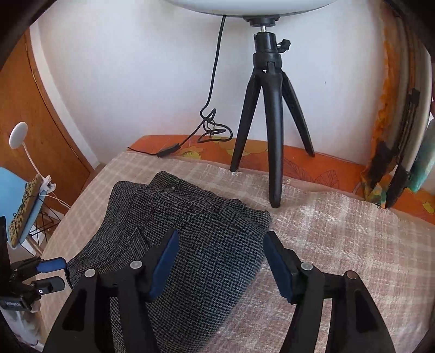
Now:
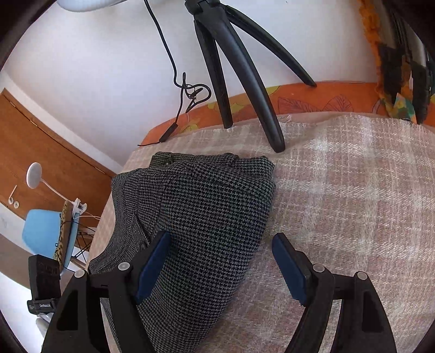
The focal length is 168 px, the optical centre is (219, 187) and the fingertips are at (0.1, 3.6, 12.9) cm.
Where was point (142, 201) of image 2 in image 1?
[155, 221]
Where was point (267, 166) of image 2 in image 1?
[268, 220]
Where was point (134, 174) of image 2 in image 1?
[148, 191]
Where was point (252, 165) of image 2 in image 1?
[258, 217]
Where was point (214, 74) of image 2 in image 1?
[245, 125]
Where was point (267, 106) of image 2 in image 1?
[280, 168]
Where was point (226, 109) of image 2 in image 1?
[238, 156]
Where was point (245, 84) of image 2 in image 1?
[270, 144]
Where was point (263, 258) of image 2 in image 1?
[253, 288]
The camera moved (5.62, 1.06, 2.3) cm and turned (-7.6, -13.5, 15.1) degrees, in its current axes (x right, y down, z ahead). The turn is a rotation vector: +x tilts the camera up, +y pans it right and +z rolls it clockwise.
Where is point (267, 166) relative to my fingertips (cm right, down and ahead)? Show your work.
Same point in image 1: (268, 220)
Lens distortion: small
With the camera's turn undone = (268, 220) rotated by (7.6, 13.5, -15.1) degrees = (319, 179)
Disparity in x = 319 - 267 = 52 px
Pixels from centre = 319 - 219 = 100 px
Depth = (focal length × move right - pixels from centre × move ahead) / disparity = (168 × 5.62 - 100 × 2.3) / 52 = (944.16 - 230) / 52 = 714.16 / 52 = 13.7 cm
Right of the camera ≈ 4.1 cm
Down from the camera ≈ -1.8 cm
Offset = (right, down, depth) - fingertips = (4.1, -1.8, 13.7) - (0.1, 3.6, 12.9) = (4.0, -5.4, 0.8) cm
Between the fingers? no
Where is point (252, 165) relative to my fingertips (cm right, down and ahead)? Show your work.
Same point in image 1: (258, 217)
Lens distortion: small
With the camera's turn undone = (258, 217) rotated by (7.6, 13.5, -15.1) degrees = (306, 179)
Disparity in x = 306 - 252 = 54 px
Pixels from centre = 306 - 219 = 87 px
Depth = (focal length × move right - pixels from centre × move ahead) / disparity = (168 × 5.62 - 87 × 2.3) / 54 = (944.16 - 200.1) / 54 = 744.06 / 54 = 13.8 cm
Right of the camera = (x - centre x) × depth / focal length = (252 - 219) × 13.8 / 168 = 2.7 cm
Down from the camera = (y - centre y) × depth / focal length = (165 - 187) × 13.8 / 168 = -1.8 cm
Offset = (right, down, depth) - fingertips = (2.7, -1.8, 13.8) - (0.1, 3.6, 12.9) = (2.6, -5.4, 0.9) cm
Between the fingers? no
